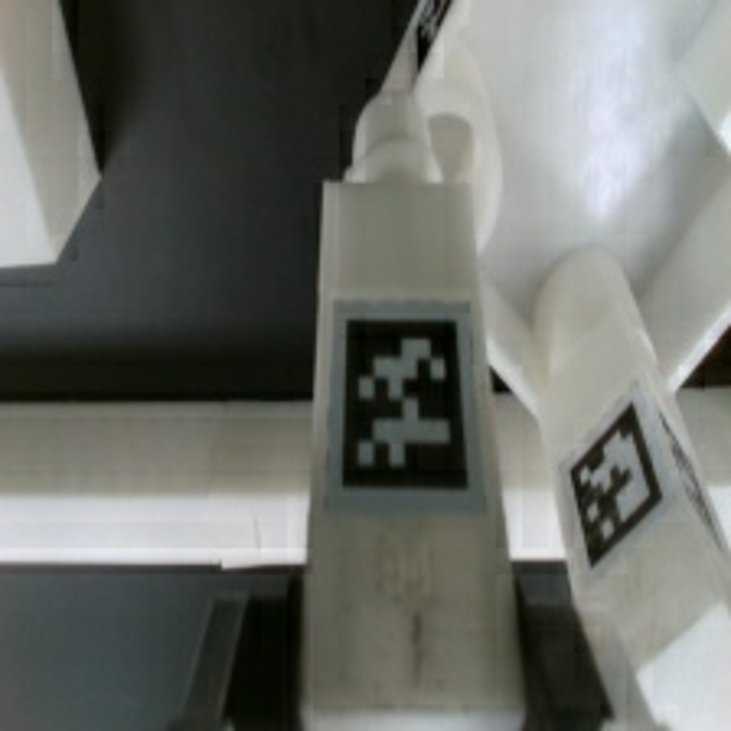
The camera's distance to pixel (615, 44) is greater than its distance to pixel (416, 259) by 6.5 centimetres.
Between pixel (445, 119) and pixel (455, 575), the one that comes first in depth is pixel (455, 575).
Pixel (295, 546) and pixel (128, 230) sit about 8.7 centimetres from each other.
The Euclidean distance from pixel (53, 425) to pixel (455, 575) measures 18.9 centimetres.
The Euclidean distance from pixel (445, 119) to pixel (615, 44) measures 5.4 centimetres.
Pixel (53, 425) appears at a camera distance of 20.3 centimetres.
The z-distance from the camera to pixel (128, 230) is 18.3 centimetres.
